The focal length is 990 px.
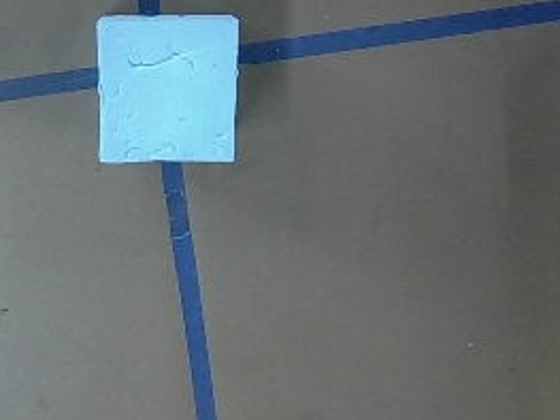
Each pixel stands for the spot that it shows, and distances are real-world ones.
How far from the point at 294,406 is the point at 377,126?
0.488 ft

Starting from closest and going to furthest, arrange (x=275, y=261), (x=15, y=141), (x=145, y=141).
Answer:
(x=145, y=141) < (x=15, y=141) < (x=275, y=261)

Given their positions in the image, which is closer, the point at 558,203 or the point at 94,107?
the point at 94,107

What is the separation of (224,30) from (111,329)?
0.560 feet

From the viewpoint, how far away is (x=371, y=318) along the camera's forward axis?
1.672 ft

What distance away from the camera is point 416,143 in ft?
1.611

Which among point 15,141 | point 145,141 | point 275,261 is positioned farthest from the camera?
point 275,261

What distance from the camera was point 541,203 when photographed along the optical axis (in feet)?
1.663

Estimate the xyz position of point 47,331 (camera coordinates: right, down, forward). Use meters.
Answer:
(-0.116, 0.061, 0.490)

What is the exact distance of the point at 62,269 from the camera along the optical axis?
1.585 ft

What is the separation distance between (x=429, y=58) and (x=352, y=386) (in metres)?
0.170

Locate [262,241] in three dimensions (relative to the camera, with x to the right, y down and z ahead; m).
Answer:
(-0.009, 0.016, 0.493)

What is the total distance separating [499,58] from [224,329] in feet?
0.616

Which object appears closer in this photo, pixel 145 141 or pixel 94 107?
pixel 145 141

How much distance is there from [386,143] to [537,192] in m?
0.080

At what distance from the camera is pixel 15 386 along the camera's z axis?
0.494 m

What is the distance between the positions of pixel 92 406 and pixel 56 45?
0.183 meters

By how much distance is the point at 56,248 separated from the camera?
0.480 m

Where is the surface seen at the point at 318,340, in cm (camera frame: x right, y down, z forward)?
(1.9, 6.5, 50.9)

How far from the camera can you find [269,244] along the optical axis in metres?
0.494

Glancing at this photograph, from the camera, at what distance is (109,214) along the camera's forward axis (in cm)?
48.0

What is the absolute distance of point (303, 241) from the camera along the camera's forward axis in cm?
49.6

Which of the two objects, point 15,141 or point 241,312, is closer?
point 15,141
